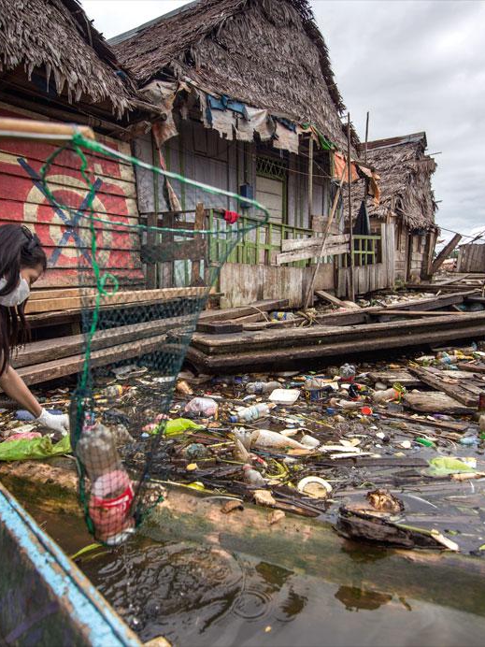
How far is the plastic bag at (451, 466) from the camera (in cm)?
278.7
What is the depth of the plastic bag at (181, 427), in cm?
329.7
